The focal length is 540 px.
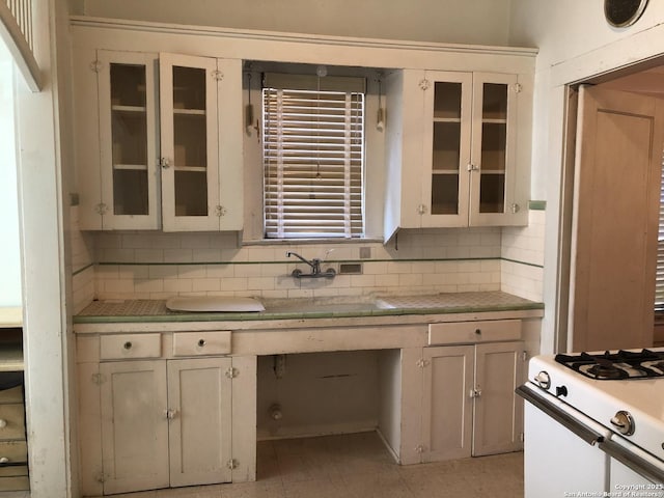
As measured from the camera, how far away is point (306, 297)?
11.1 feet

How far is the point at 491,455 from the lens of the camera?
10.4ft

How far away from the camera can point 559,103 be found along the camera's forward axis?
2994mm

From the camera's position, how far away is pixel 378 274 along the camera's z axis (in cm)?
347

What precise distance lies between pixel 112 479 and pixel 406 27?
3.12m

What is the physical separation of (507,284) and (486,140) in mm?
978

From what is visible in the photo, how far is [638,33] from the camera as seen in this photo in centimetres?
246

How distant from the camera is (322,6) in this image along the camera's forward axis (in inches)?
130

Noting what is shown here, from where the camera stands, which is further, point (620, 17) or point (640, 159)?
point (640, 159)

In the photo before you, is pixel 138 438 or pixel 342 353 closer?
pixel 138 438

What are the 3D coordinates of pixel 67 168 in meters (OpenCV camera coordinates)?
(-1.29, -0.39, 2.63)

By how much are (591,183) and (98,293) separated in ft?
9.50

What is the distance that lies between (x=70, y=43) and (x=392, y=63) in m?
1.71

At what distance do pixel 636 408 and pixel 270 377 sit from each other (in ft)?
7.39

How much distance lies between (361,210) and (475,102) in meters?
0.96

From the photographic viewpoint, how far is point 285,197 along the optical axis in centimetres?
338

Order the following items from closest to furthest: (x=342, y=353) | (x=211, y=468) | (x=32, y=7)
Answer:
(x=32, y=7)
(x=211, y=468)
(x=342, y=353)

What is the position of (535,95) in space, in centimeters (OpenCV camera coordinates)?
(123, -93, 324)

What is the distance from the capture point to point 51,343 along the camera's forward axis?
2.54 metres

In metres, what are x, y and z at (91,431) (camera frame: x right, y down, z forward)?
(-1.21, 0.92, 2.71)

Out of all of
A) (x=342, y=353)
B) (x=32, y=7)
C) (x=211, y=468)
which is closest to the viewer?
(x=32, y=7)

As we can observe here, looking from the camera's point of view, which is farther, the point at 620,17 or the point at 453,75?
the point at 453,75

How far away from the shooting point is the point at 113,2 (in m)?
3.06
